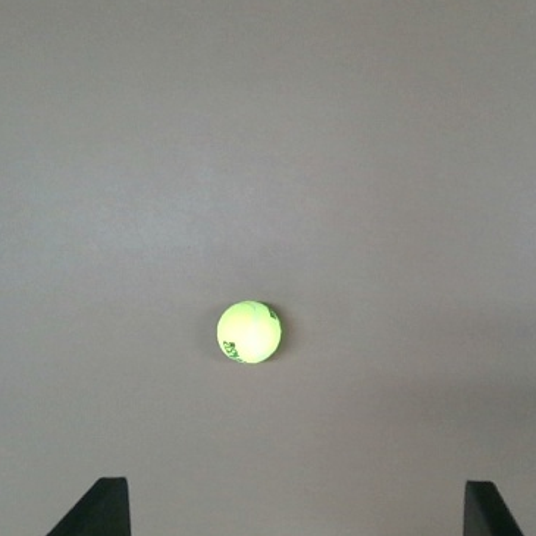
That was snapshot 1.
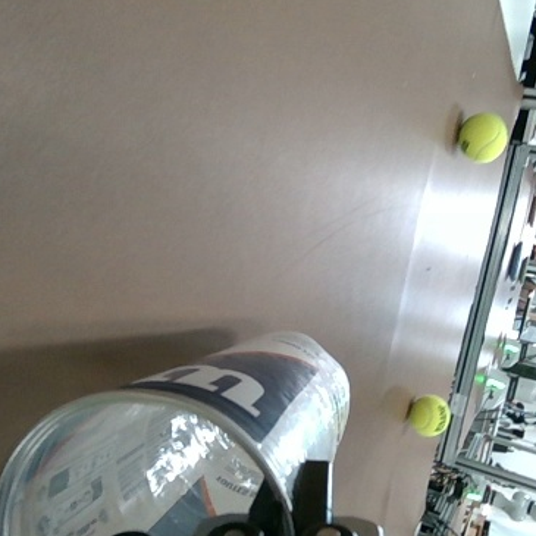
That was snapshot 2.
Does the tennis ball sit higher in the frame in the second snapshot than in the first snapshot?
yes
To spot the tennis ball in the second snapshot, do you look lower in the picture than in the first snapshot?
no
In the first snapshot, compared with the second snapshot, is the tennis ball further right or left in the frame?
left
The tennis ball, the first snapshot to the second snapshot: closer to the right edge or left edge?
right edge
